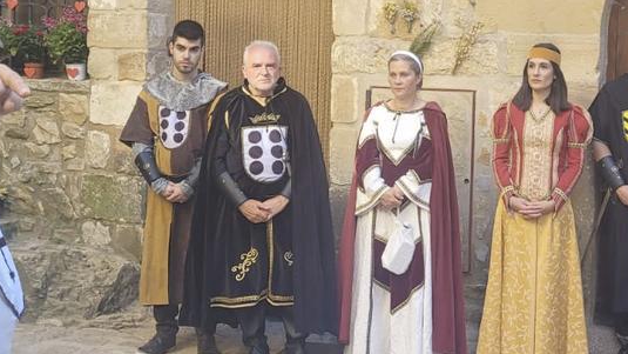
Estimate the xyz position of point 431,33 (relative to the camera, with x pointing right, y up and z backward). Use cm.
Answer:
(59, 72, -509)

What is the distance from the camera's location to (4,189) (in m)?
6.29

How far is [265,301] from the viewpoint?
474 centimetres

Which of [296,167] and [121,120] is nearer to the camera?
[296,167]

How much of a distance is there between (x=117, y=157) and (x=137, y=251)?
0.54 m

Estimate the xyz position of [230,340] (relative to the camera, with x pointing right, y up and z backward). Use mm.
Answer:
(-411, -824, -5323)

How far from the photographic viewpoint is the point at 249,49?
4.76 m

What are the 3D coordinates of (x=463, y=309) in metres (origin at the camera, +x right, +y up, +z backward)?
(0.68, -0.61, -4.65)

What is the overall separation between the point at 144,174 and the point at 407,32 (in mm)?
1465

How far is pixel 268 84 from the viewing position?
4708 millimetres

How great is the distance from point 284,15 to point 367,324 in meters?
1.97

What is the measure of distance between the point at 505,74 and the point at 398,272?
116 centimetres

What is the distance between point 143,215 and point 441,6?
6.85ft

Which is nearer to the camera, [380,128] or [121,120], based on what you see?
[380,128]

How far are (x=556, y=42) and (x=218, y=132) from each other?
5.47 ft

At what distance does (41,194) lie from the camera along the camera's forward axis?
621 cm

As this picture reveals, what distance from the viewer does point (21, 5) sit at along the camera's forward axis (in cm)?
651

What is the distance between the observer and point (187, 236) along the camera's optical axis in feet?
16.5

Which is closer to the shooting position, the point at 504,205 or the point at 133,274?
the point at 504,205

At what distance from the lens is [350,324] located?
473 centimetres

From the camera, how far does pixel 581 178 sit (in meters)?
4.65
